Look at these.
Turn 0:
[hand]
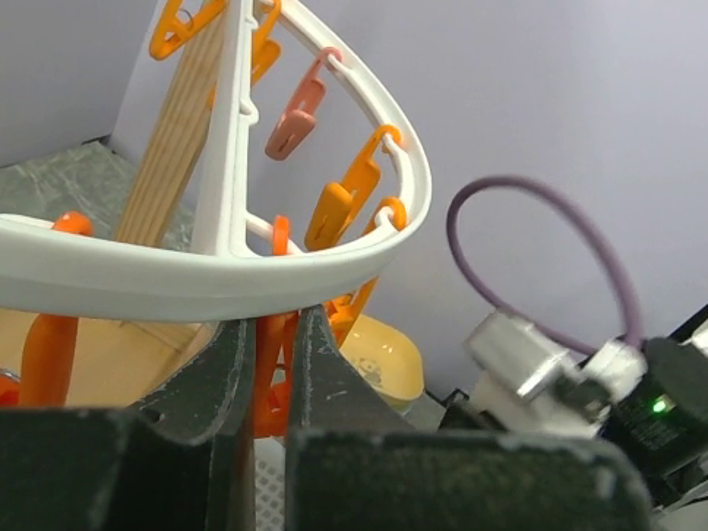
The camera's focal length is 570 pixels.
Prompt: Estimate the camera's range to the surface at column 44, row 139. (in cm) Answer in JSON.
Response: {"value_cm": 79.5}

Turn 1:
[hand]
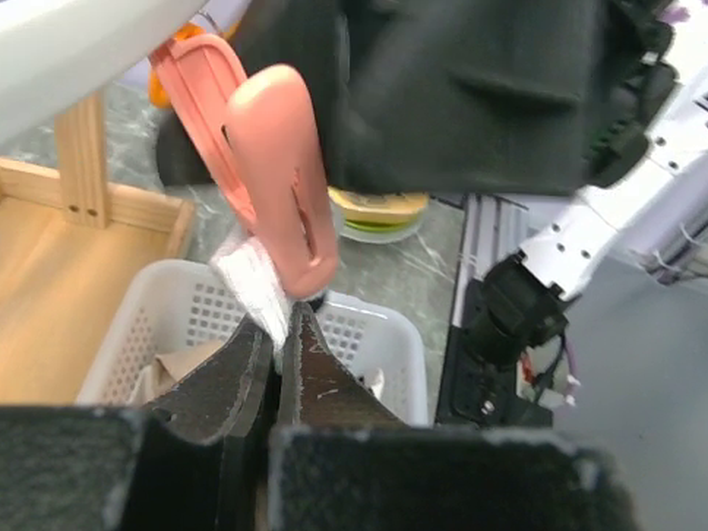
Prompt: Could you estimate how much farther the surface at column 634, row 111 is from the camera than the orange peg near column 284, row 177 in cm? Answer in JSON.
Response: {"value_cm": 17.4}

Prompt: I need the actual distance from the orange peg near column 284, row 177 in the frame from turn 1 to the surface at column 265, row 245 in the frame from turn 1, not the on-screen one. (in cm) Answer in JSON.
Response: {"value_cm": 1.7}

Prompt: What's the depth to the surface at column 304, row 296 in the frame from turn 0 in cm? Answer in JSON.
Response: {"value_cm": 14.0}

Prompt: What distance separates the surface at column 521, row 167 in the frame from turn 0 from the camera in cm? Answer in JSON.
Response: {"value_cm": 74.5}

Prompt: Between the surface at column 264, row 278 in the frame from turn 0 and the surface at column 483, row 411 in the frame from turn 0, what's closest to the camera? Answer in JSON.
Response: {"value": "surface at column 264, row 278 in the frame from turn 0"}

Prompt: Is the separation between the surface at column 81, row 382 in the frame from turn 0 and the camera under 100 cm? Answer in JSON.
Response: {"value": true}

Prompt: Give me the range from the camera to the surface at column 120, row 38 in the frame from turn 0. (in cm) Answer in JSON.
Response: {"value_cm": 80.0}

